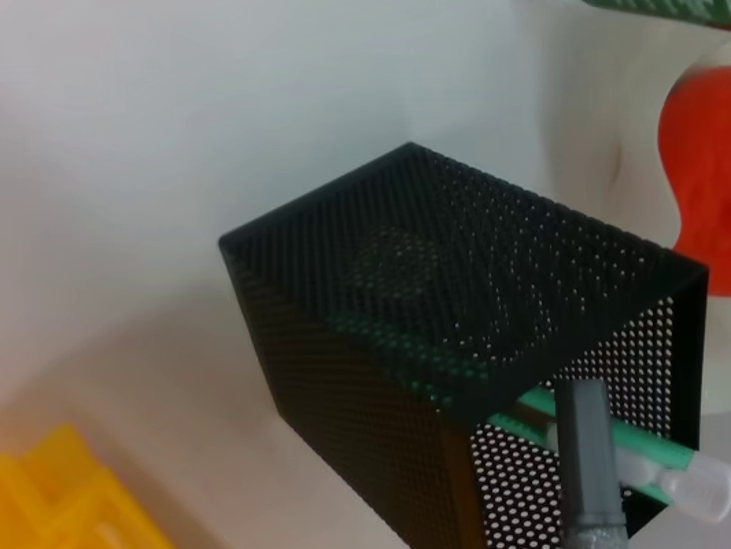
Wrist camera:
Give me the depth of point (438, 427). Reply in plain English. Point (438, 427) sits about 16.3 cm away.
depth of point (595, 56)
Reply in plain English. Depth: 29.4 cm.
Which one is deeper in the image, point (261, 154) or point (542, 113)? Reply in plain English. The more distant is point (542, 113).
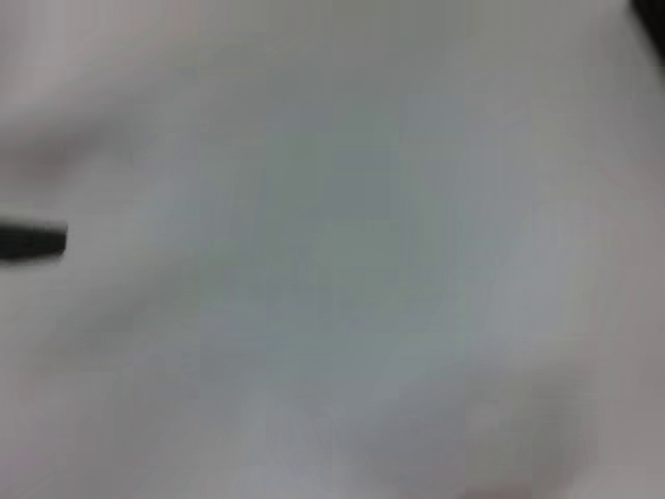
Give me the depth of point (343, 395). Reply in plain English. Point (343, 395) sits about 21.5 cm away.
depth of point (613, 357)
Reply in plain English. Depth: 20.7 cm.
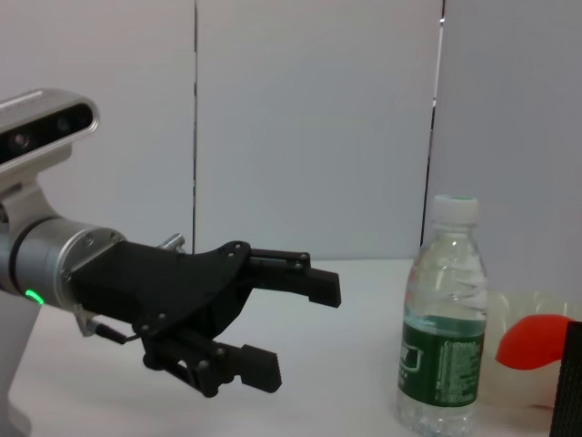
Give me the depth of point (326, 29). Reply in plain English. Point (326, 29) sits about 86.0 cm away.
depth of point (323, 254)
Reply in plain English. Depth: 93.6 cm.
